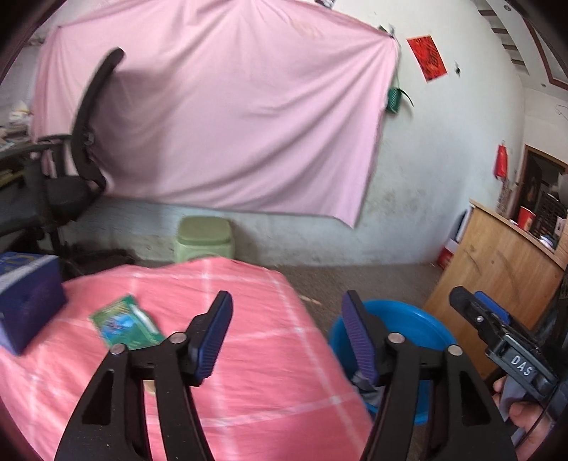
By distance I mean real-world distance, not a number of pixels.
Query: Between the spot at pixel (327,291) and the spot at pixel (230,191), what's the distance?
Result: It comes to 27.7 in.
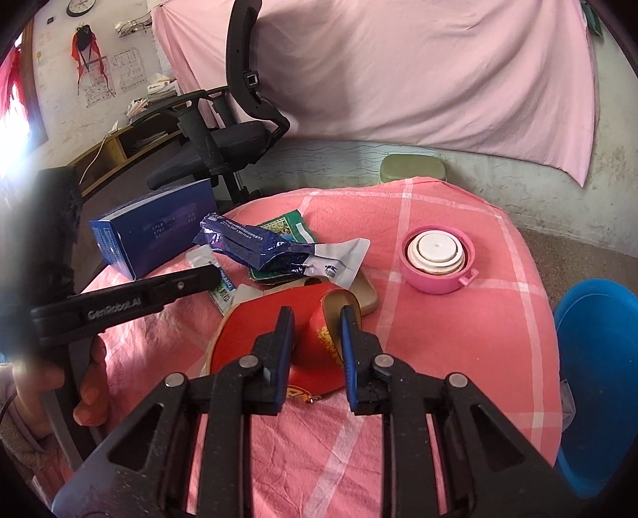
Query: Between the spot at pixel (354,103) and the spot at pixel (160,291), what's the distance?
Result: It comes to 35.5 in.
